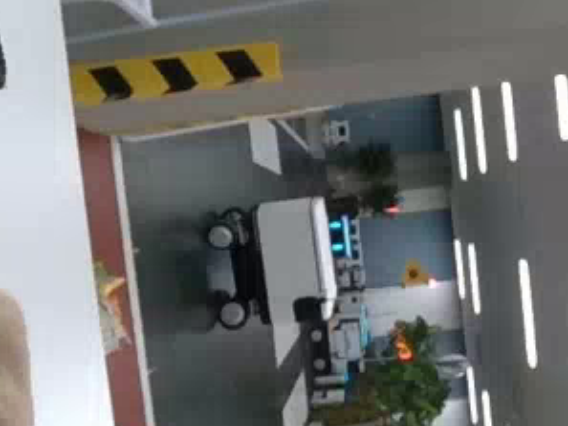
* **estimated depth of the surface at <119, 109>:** 2.47 m
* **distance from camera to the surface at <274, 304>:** 4.50 m
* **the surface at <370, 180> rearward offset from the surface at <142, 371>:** 6.53 m
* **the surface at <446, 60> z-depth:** 2.27 m
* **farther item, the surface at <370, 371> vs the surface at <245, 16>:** The surface at <370, 371>
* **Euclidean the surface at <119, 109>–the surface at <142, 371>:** 1.18 m
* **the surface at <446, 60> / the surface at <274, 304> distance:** 2.51 m
